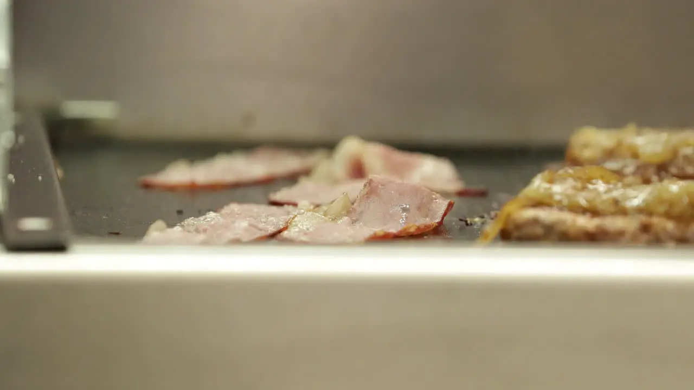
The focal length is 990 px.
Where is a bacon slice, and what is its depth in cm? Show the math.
Location: (235, 169)
Edge pixels: (139, 180), (325, 157)
Size in pixels = √((325 − 139)² + (180 − 157)²) = 187 px
True size ≈ 12.5 cm
Distance from the camera = focal length × true size ÷ size in pixels = 990 × 12.5 ÷ 187 = 66.2 cm
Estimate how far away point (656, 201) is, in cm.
48.4
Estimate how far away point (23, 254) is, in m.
0.41
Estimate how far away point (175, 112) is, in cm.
75.5
